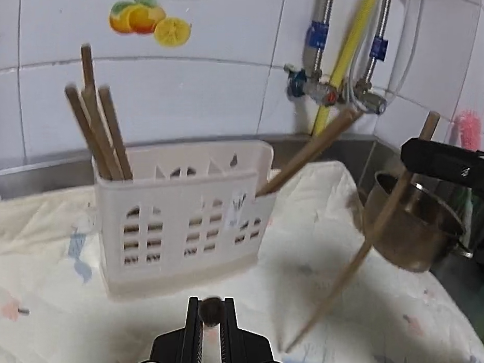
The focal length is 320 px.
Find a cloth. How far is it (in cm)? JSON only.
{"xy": [5, 311], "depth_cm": 27.7}
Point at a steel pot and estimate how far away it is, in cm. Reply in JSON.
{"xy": [422, 232], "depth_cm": 38.3}
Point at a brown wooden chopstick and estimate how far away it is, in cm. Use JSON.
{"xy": [106, 99], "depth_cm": 17.4}
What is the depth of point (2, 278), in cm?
30.6
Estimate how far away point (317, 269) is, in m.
0.41
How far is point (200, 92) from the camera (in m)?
0.39
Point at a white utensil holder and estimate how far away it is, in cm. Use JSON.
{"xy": [189, 220], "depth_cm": 30.0}
